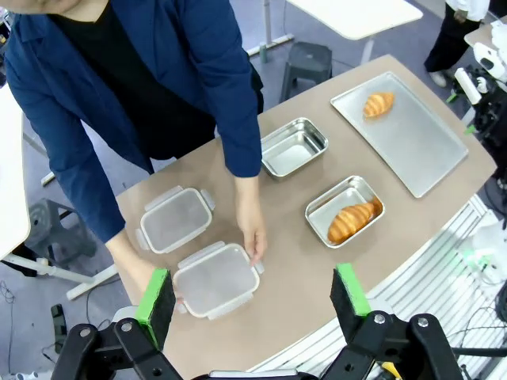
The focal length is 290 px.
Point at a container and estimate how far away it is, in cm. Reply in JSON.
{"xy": [296, 142], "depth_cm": 82.3}
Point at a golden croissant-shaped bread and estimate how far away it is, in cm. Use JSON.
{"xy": [379, 103], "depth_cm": 80.4}
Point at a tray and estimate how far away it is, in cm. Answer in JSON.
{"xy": [414, 142], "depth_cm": 79.2}
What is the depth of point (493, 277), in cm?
67.8
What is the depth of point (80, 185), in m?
0.514
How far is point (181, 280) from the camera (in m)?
0.644
